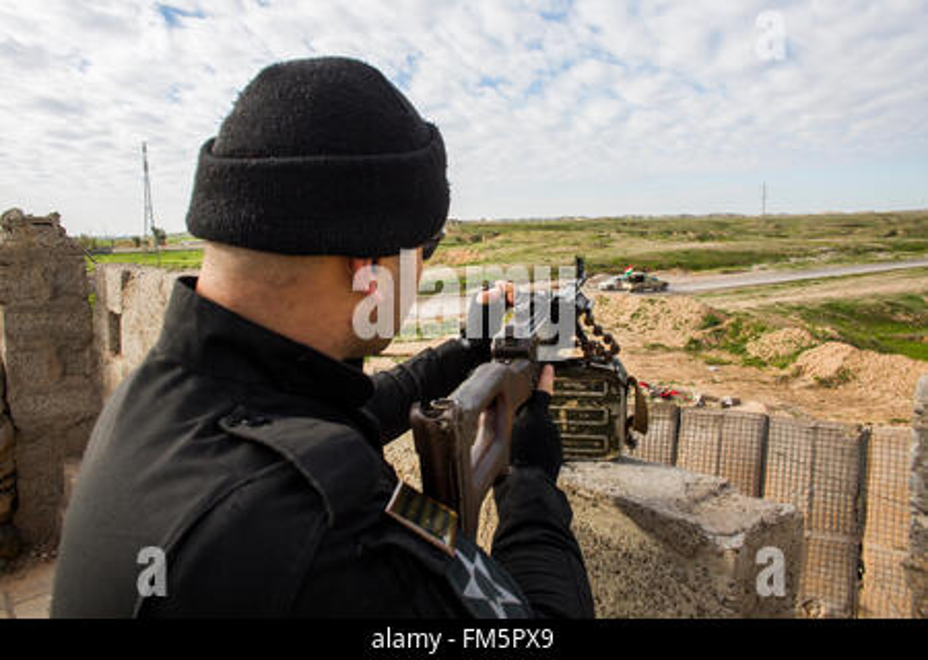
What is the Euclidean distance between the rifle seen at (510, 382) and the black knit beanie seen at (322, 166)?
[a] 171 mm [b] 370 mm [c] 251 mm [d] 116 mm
b

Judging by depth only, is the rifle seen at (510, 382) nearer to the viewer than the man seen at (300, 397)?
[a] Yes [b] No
b

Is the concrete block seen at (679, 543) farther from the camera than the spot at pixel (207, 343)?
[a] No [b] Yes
b

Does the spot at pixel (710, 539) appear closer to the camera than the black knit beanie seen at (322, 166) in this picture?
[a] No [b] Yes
a

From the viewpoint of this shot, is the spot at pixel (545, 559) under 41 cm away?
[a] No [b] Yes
a

